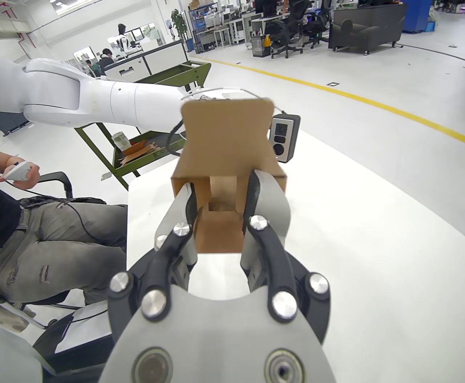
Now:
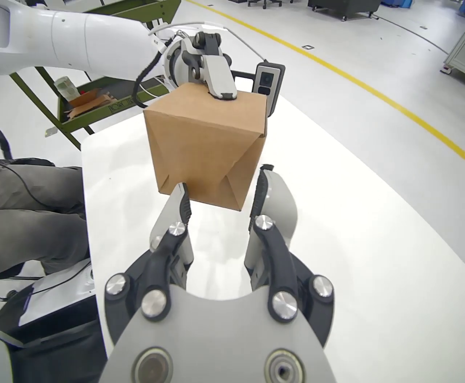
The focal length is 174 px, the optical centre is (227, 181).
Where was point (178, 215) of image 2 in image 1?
moved
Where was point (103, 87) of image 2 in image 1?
[149, 138]
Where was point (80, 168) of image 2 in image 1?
[126, 205]
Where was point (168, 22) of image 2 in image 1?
[201, 85]
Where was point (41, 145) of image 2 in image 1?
[97, 187]
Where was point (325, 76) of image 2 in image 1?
[354, 107]
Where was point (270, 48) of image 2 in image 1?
[295, 91]
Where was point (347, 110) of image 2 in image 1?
[383, 137]
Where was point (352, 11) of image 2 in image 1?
[374, 45]
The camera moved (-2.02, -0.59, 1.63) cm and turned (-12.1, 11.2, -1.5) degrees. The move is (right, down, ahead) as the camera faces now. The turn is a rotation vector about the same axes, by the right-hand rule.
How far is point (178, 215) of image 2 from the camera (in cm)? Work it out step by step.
Same point in image 1: it moved, so can't triangulate
Depth by eye ≈ 9.3 cm
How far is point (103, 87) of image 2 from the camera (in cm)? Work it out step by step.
Same point in image 1: (149, 138)
Lens distortion: too large to triangulate
Depth by eye ≈ 87.9 cm
